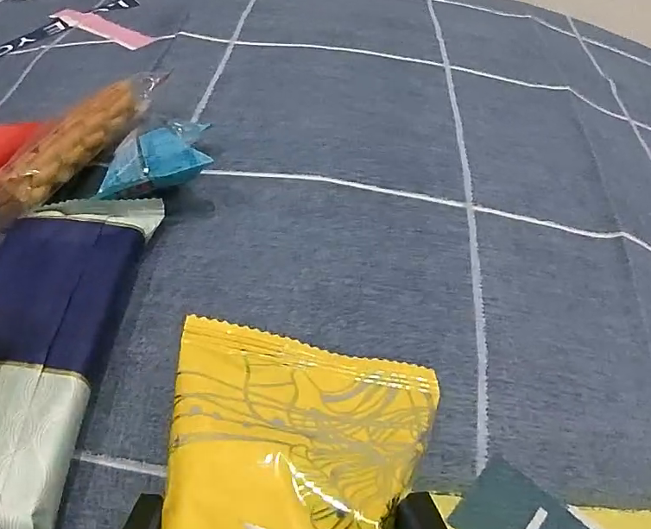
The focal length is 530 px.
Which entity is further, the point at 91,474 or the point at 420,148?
the point at 420,148

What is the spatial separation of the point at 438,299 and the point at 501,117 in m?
0.137

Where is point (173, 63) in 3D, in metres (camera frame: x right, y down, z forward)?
(-0.082, -0.117, 0.280)

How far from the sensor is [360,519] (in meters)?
0.105

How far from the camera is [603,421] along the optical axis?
15.3cm

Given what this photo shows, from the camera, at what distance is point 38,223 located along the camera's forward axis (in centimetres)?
17.1

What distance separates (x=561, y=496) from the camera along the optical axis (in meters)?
0.136

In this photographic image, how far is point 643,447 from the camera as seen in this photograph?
148 mm

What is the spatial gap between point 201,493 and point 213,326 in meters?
0.050

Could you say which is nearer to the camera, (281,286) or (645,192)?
(281,286)

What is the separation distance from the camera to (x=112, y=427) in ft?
0.457

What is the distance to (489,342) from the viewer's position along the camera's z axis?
0.170 metres

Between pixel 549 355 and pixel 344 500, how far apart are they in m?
0.098

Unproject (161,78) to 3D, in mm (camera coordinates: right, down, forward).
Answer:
(-85, -104, 268)

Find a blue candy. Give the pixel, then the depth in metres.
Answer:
(156,161), 0.182 metres

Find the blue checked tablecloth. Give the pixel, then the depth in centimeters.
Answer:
(588, 301), 18.7 centimeters

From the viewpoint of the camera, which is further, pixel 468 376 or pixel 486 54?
pixel 486 54

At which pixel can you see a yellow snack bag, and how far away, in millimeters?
[293, 519], 102 millimeters

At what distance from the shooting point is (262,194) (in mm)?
208

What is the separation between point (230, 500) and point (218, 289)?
3.37 inches
